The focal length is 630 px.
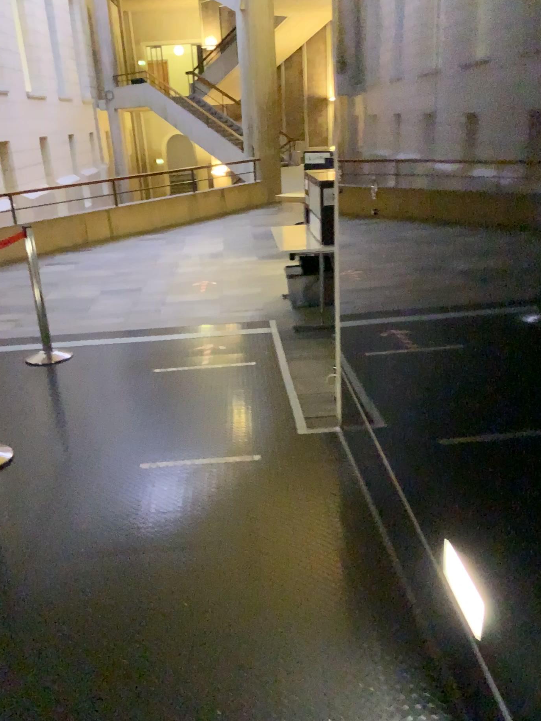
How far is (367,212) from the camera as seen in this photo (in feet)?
7.24

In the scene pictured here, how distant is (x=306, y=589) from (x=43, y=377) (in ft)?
9.60

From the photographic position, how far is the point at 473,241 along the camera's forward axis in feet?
4.18

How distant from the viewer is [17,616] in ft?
6.70

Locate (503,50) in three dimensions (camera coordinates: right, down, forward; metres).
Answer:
(0.40, -0.53, 1.07)

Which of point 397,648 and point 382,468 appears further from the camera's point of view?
point 382,468

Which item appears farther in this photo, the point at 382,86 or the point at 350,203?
the point at 350,203

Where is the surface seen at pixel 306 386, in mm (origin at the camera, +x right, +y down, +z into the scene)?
(231, 169, 4105)

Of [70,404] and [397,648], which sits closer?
[397,648]

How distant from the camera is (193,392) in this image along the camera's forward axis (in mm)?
3966

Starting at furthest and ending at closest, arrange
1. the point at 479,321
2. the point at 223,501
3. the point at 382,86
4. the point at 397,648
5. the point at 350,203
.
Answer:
the point at 223,501
the point at 350,203
the point at 382,86
the point at 397,648
the point at 479,321

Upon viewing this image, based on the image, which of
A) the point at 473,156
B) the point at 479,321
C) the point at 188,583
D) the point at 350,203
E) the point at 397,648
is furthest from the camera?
the point at 350,203

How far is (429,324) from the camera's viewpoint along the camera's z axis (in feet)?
5.54

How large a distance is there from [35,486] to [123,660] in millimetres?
1244

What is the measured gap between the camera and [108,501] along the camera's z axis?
8.90ft

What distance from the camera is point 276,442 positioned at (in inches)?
128

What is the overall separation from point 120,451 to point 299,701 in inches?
71.1

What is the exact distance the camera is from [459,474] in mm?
1514

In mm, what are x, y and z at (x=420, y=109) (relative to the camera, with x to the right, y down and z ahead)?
(379, -633, 1579)

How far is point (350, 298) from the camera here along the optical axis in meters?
2.50

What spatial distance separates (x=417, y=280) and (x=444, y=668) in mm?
1071

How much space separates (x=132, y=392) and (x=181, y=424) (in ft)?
2.20

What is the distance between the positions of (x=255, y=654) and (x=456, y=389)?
0.99 metres
